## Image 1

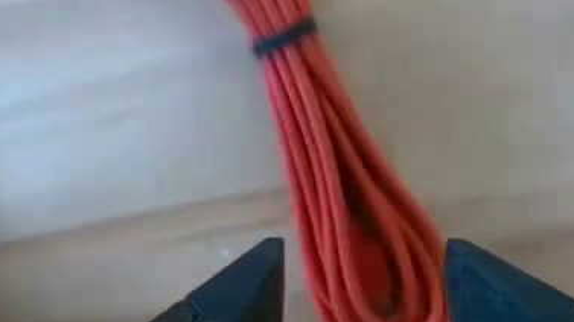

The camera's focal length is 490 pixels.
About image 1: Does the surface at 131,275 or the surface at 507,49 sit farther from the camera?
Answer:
For the surface at 131,275 versus the surface at 507,49, the deeper object is the surface at 131,275.
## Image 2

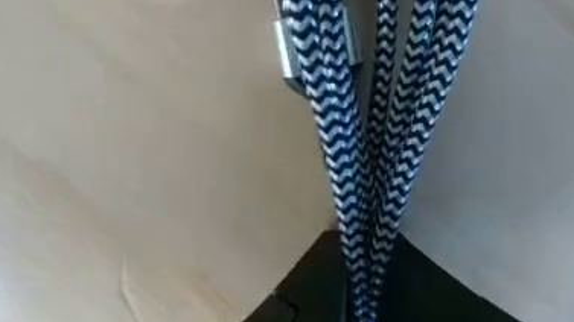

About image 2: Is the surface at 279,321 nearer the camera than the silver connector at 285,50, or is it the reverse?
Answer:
Comparing how far the surface at 279,321 and the silver connector at 285,50 are from the camera, the nearer is the surface at 279,321.
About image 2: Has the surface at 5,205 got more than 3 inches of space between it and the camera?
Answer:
yes
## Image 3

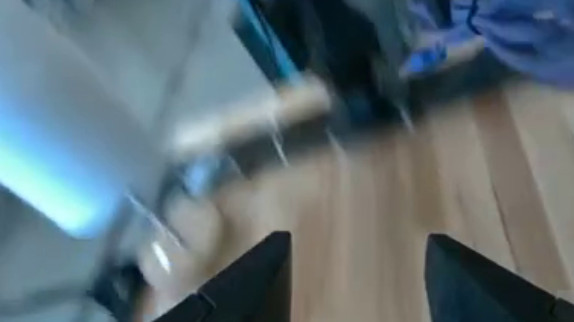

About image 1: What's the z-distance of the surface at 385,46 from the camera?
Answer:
Seen from the camera, the surface at 385,46 lies at a depth of 5.1 inches.
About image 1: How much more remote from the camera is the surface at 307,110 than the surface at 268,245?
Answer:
The depth of the surface at 307,110 exceeds that of the surface at 268,245 by 1.0 inches.
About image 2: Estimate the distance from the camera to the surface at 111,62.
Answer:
The surface at 111,62 has a depth from the camera of 4.0 inches.
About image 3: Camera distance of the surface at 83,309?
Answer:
The scene depth at the surface at 83,309 is 88.9 inches.
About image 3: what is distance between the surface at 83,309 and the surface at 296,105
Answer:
From the surface at 83,309 to the surface at 296,105 it is 73.7 inches.
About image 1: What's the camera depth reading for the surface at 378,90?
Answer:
From where the picture was taken, the surface at 378,90 is about 5.2 inches away.
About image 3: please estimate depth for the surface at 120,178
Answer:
The surface at 120,178 appears at a camera distance of 22.1 inches.
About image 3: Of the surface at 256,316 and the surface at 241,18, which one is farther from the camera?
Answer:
Comparing the surface at 256,316 and the surface at 241,18, the more distant object is the surface at 241,18.
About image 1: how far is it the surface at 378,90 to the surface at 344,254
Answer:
The estimated distance from the surface at 344,254 to the surface at 378,90 is 1.8 inches.
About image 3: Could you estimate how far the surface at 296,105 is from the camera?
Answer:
The camera's distance to the surface at 296,105 comes out to 32.7 inches.
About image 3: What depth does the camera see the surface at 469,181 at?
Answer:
In camera coordinates, the surface at 469,181 has a depth of 22.2 inches.
